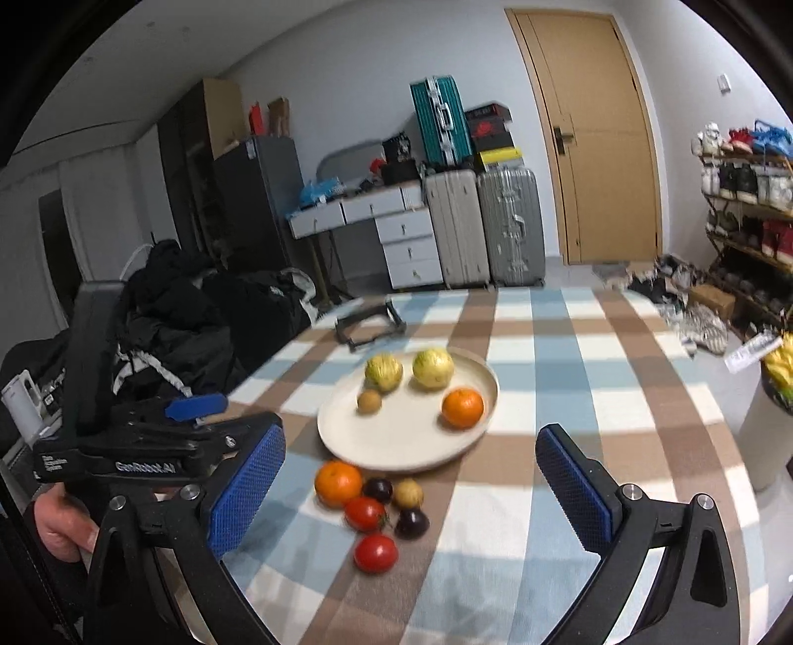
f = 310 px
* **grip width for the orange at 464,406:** 41 millimeters
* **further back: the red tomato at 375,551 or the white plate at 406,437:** the white plate
